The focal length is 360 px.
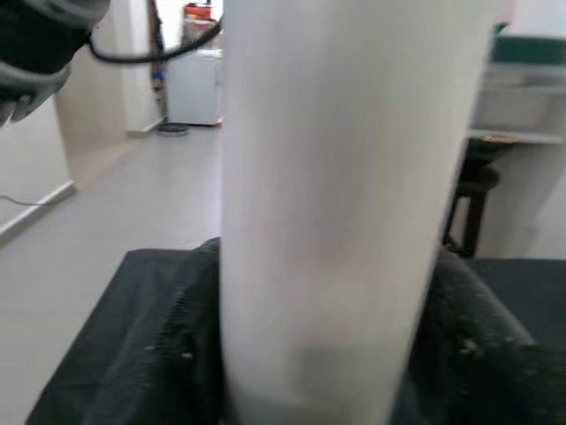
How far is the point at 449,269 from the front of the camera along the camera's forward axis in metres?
0.069

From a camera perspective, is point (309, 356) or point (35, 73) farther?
point (35, 73)

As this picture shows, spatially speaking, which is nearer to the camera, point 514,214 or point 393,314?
point 393,314

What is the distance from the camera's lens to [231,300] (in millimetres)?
60

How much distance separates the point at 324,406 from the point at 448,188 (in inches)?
1.68

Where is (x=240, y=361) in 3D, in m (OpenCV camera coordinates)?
(-0.007, 0.026, 0.061)

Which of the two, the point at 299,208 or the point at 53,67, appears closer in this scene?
the point at 299,208

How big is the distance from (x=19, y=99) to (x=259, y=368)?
0.249 meters

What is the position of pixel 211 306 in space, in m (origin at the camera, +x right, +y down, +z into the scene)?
(-0.013, 0.017, 0.063)

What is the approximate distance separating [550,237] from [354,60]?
0.989 m

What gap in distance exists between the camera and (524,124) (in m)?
0.786

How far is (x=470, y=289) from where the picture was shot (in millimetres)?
64

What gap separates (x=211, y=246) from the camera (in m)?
0.078

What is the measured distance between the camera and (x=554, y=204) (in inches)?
32.10

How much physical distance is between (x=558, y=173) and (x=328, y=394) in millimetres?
980

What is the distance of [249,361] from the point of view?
0.060 m

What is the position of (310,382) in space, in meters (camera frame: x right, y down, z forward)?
(0.005, 0.028, 0.059)

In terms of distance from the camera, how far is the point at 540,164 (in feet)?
2.781

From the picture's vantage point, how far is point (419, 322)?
0.220 feet

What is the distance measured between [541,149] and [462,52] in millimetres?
996

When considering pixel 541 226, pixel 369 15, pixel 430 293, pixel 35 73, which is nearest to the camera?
pixel 369 15

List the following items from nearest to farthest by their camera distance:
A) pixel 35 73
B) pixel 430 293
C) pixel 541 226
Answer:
pixel 430 293 < pixel 35 73 < pixel 541 226
